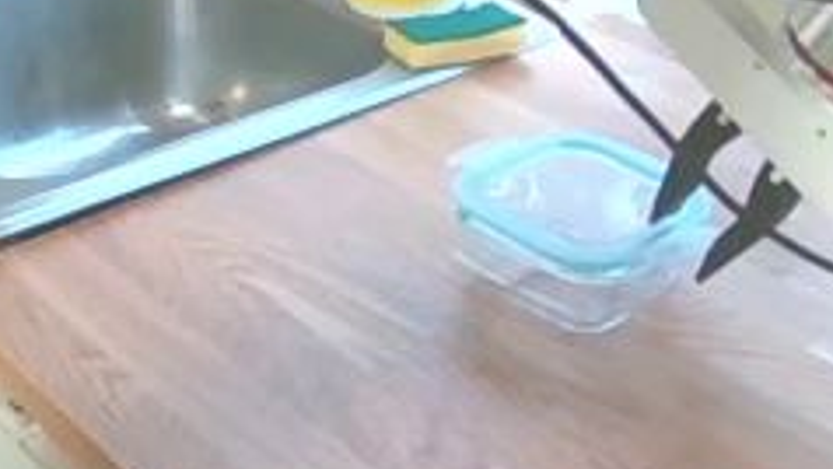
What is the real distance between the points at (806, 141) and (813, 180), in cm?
1.9
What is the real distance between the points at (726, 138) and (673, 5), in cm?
7.3
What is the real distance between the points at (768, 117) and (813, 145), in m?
0.027
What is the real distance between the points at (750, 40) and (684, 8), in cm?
4.1
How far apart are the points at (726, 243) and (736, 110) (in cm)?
7.8
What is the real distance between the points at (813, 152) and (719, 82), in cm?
6.0
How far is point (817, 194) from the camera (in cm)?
66.1
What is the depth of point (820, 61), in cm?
62.3
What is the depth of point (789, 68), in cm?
65.5
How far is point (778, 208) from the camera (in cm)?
69.0
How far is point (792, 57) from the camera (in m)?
0.651
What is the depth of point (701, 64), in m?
0.693
